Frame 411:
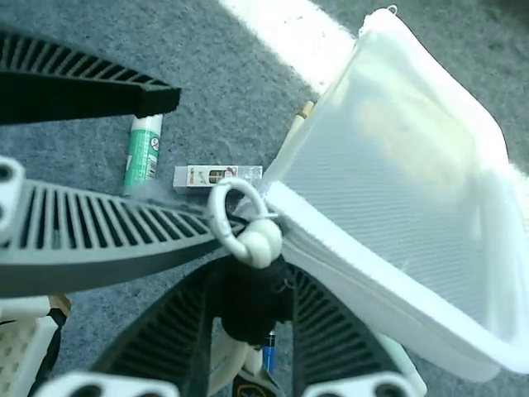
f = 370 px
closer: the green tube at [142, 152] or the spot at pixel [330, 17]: The green tube at [142, 152].
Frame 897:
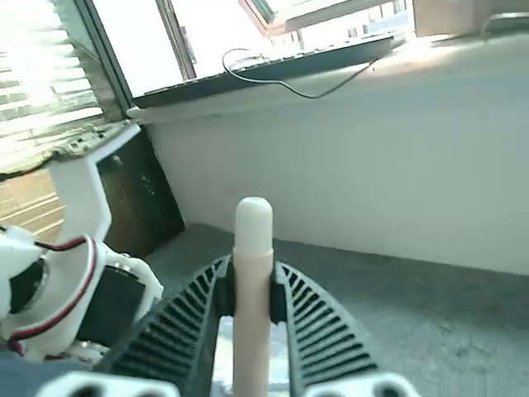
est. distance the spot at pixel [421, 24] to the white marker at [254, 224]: 15 inches.
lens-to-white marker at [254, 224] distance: 5 inches.
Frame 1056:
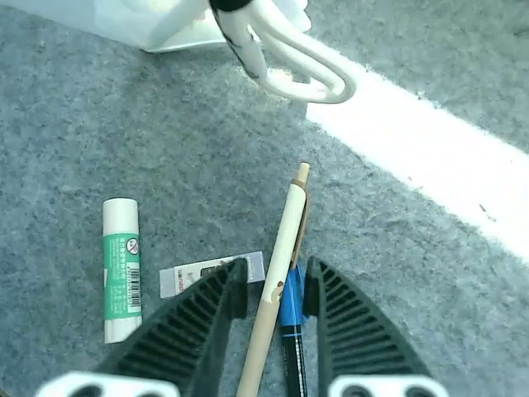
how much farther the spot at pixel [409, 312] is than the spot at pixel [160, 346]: 5 inches.
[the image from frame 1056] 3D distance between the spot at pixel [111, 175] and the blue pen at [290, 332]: 6 inches.
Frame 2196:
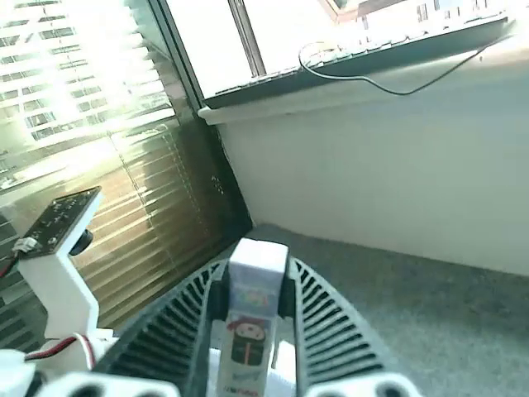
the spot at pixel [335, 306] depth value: 4 inches.
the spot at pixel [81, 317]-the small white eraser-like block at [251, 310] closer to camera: The small white eraser-like block at [251, 310].
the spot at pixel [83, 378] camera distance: 3 inches.
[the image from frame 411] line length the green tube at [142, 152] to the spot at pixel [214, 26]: 5 inches.
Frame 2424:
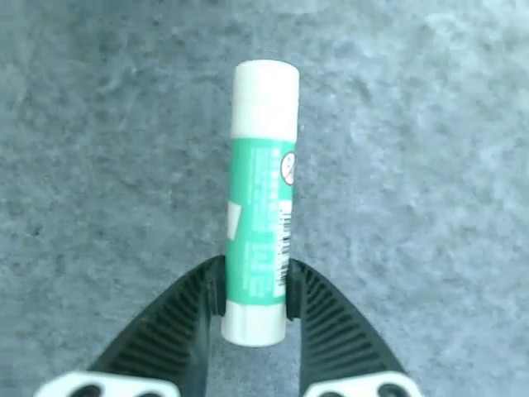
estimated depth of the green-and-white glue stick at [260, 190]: 5 inches.
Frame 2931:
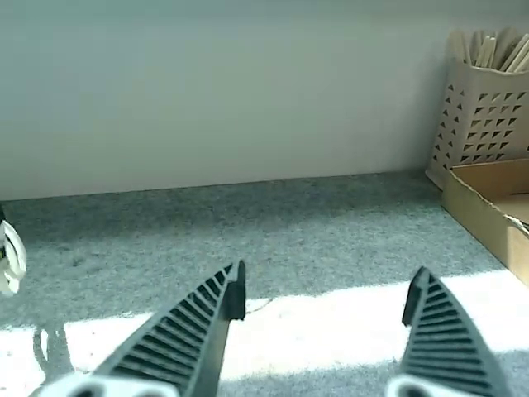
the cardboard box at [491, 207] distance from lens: 15 inches.
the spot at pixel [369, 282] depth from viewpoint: 14 inches.
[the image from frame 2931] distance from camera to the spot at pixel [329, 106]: 20 inches.
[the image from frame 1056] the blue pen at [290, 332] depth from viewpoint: 8 inches.
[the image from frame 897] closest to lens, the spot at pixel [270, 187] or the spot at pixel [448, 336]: The spot at pixel [448, 336].
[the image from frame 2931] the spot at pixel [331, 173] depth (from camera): 22 inches.
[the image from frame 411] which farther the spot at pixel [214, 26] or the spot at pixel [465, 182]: The spot at pixel [214, 26].
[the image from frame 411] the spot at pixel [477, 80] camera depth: 12 inches.
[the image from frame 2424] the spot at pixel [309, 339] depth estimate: 4 inches.
